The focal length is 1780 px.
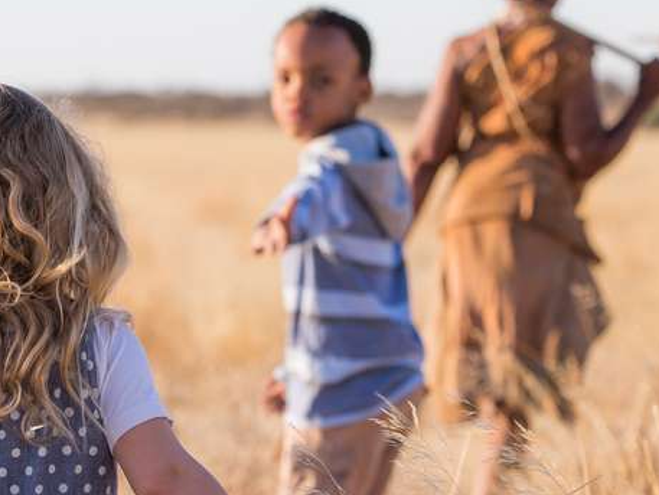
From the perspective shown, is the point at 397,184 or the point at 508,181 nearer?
the point at 397,184

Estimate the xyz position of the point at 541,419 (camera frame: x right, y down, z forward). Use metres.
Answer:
(0.68, 0.55, 5.66)

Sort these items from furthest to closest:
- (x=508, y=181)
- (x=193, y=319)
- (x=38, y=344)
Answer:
(x=193, y=319) → (x=508, y=181) → (x=38, y=344)

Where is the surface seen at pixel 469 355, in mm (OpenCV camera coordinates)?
(399, 308, 5073)

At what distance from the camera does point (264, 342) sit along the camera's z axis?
966 centimetres

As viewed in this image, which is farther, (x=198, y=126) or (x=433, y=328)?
(x=198, y=126)

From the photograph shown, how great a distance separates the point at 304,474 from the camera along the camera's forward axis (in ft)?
12.8

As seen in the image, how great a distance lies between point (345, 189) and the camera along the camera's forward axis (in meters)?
3.91

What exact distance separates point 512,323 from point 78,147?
263 cm

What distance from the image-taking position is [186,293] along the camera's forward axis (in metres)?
10.3

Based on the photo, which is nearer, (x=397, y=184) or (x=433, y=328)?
(x=397, y=184)

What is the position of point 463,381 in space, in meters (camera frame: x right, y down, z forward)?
(0.38, 0.38, 5.00)

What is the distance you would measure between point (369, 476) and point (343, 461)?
0.10 m

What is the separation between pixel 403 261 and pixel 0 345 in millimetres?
1768

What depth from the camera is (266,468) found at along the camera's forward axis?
19.5 ft

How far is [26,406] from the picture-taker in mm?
2404

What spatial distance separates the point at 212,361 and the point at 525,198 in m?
4.67

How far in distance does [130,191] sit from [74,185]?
21759 millimetres

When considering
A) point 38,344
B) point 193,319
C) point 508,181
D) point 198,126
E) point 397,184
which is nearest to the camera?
point 38,344

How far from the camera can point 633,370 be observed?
819 cm

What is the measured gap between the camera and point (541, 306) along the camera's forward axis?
5.05 m

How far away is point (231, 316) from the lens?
977cm

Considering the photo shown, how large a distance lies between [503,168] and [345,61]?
109 cm
